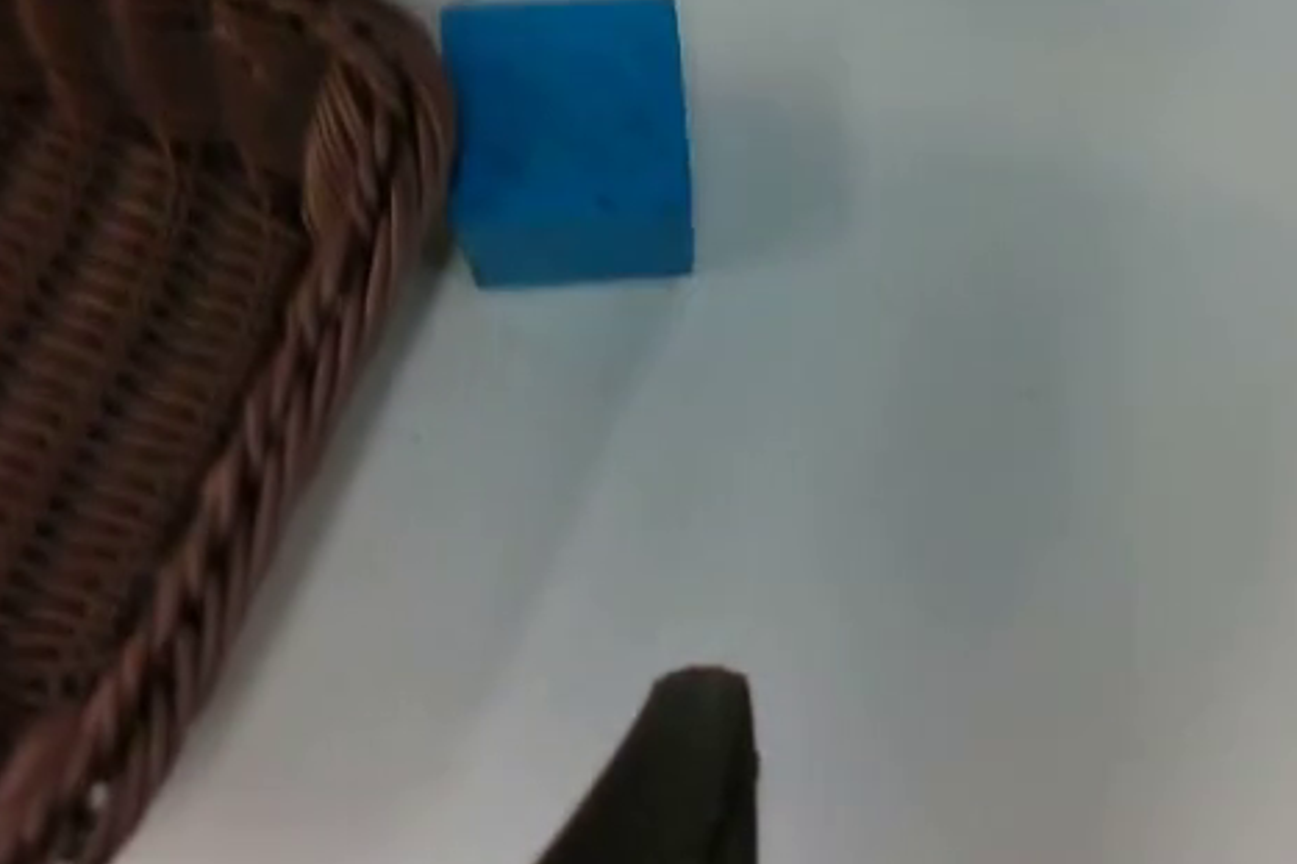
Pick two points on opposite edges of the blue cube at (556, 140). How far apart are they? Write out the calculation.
True span: about 4.7 cm
Endpoints: (457, 147), (687, 133)
Span in the image = sqrt((687 - 457)^2 + (147 - 133)^2) = 230 px
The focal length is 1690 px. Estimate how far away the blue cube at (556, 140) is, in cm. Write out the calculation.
Depth = focal length * true span / span in the image = 1690 * 4.7 / 230 = 34.5 cm
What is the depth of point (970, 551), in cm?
37.6
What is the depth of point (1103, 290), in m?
0.40
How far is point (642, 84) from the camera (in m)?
0.35
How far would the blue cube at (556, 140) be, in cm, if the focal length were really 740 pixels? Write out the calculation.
Depth = focal length * true span / span in the image = 740 * 4.7 / 230 = 15.1 cm
